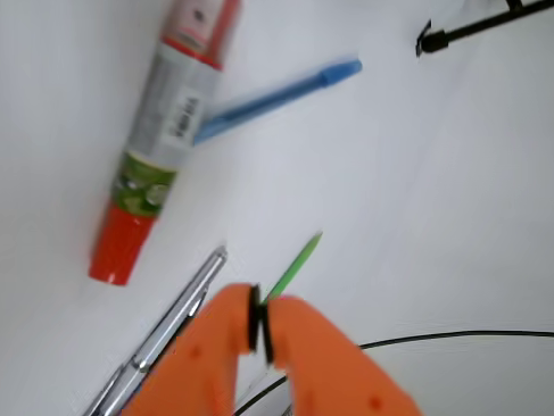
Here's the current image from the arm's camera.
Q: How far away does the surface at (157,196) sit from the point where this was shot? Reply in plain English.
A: The distance between the lens and the surface at (157,196) is 15.5cm.
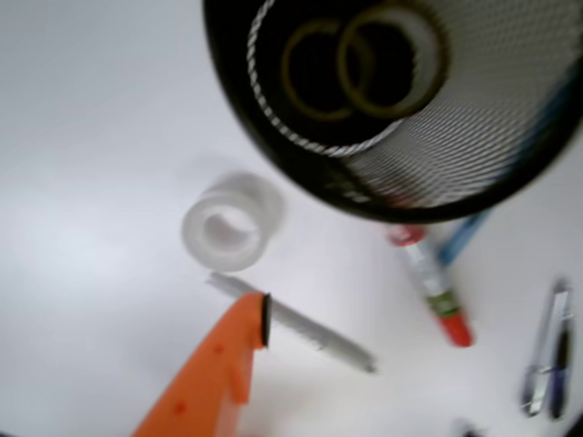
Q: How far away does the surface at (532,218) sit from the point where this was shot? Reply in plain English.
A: The distance between the lens and the surface at (532,218) is 20.1cm.
